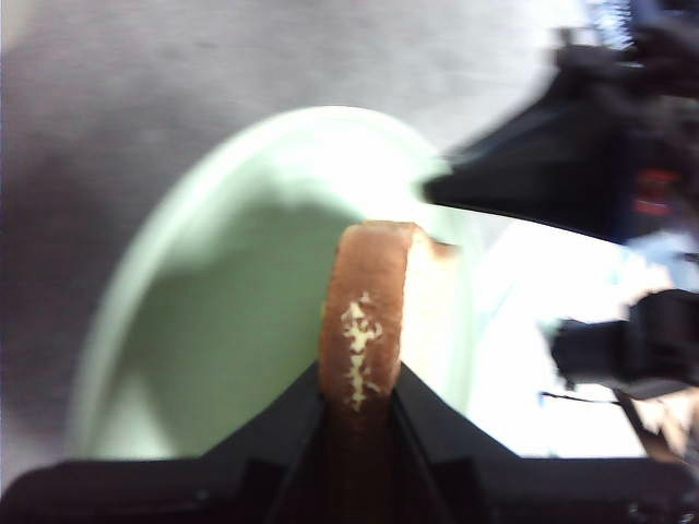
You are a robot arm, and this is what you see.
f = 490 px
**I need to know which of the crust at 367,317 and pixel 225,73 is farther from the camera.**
pixel 225,73

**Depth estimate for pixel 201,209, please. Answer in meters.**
0.202

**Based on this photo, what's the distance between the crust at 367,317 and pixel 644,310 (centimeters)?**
41.9

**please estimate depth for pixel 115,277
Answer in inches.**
9.8

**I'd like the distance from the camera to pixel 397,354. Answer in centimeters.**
10.0

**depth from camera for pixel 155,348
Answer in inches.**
7.5

